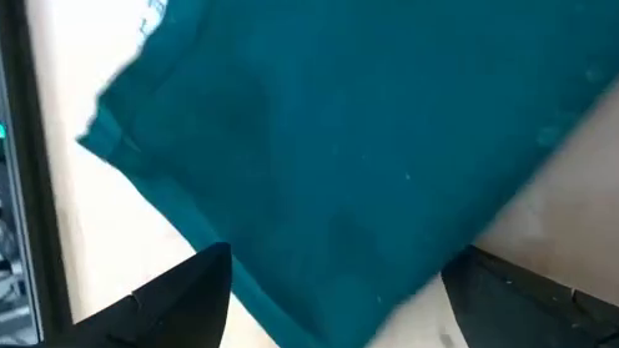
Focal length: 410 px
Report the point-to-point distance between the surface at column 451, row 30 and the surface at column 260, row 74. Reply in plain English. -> It's about 6.1cm.
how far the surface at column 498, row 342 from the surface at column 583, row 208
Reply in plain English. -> My estimate is 3.7cm.
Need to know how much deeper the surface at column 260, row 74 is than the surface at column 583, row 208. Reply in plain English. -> By about 4.1cm.
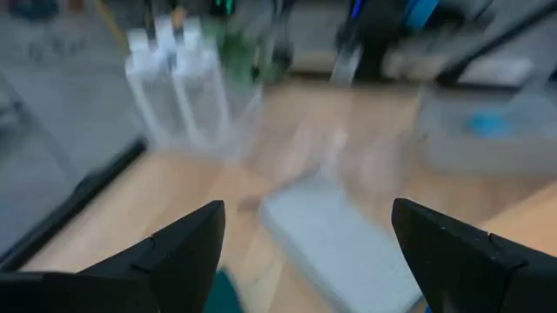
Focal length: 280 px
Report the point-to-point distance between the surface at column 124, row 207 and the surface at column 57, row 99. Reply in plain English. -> It's about 303.3cm.
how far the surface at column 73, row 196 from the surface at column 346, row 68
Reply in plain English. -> My estimate is 59.5cm.
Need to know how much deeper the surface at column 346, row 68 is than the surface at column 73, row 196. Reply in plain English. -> By about 27.9cm.
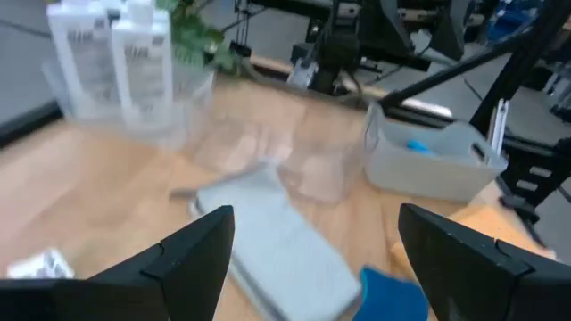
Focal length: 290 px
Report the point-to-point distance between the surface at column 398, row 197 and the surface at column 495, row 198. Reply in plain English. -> It's about 19.7cm.
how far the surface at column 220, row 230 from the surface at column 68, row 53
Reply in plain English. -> My estimate is 41.3cm.
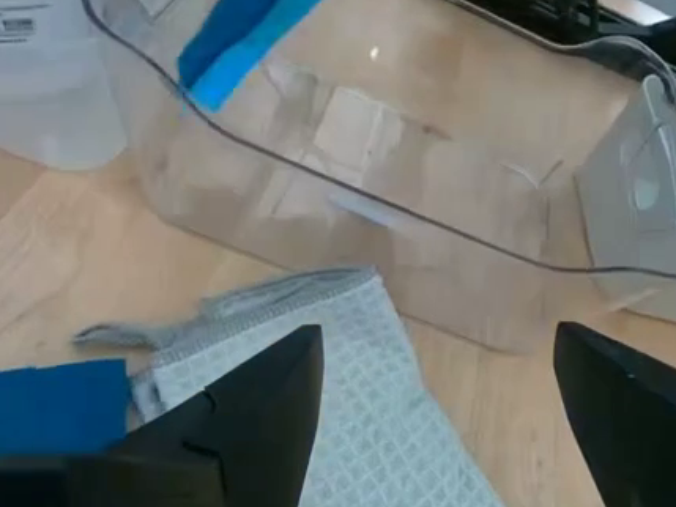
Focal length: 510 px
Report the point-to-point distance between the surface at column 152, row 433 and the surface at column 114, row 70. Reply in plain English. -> It's about 16.0cm.
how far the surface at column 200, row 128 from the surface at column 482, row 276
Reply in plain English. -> My estimate is 12.7cm.
